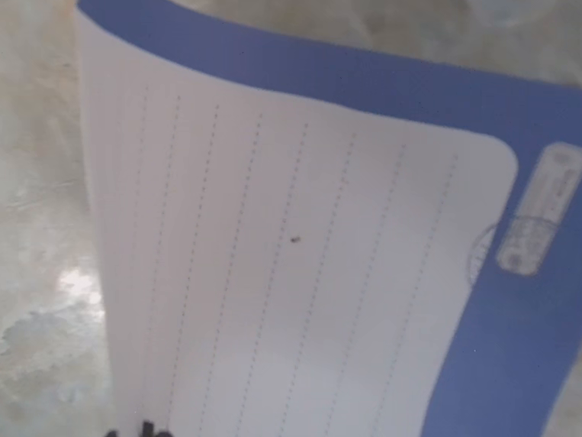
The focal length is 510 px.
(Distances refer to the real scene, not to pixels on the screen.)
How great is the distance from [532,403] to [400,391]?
23 mm

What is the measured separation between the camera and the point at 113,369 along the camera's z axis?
116 mm

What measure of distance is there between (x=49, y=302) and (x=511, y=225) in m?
0.098

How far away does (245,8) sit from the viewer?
9.7 cm

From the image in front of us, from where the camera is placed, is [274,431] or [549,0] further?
[274,431]

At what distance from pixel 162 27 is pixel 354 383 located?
0.079 metres

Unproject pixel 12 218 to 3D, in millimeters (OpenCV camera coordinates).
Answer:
(-65, 1, 109)

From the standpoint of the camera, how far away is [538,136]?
106 mm

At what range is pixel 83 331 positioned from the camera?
0.117 metres

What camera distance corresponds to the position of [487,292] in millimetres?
113

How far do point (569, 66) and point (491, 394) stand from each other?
0.195ft

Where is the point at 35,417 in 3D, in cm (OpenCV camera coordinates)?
(-6.5, 4.8, 12.4)

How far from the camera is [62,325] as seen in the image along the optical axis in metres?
0.117

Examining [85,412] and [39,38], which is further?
[85,412]

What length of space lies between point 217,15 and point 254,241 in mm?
43

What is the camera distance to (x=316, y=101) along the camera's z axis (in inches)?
4.00

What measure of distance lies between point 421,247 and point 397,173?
15 millimetres

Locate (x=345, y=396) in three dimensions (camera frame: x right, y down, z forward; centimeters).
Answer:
(0.9, 3.4, 11.8)

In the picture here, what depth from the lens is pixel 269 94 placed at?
0.100m

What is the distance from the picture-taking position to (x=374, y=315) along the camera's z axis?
4.48 inches
